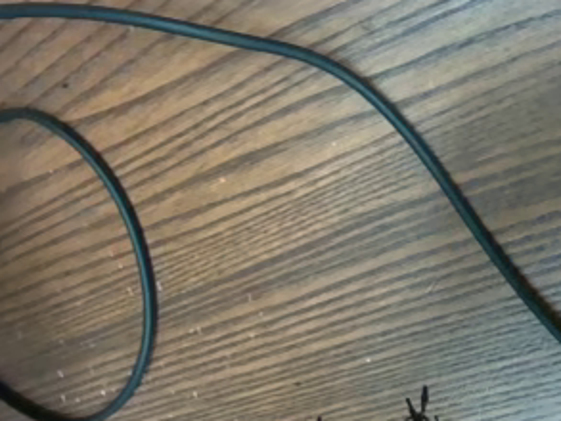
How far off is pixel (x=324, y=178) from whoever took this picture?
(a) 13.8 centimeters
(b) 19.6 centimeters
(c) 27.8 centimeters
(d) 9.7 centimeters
b

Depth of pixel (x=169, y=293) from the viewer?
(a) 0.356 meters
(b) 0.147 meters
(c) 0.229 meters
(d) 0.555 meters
c

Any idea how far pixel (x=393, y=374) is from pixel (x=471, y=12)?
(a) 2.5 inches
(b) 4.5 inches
b

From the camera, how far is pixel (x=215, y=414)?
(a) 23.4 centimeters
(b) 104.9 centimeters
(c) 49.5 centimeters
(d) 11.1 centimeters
a

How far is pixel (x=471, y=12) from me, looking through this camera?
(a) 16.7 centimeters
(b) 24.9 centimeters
a

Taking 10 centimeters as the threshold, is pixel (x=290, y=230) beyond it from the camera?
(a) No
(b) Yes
b

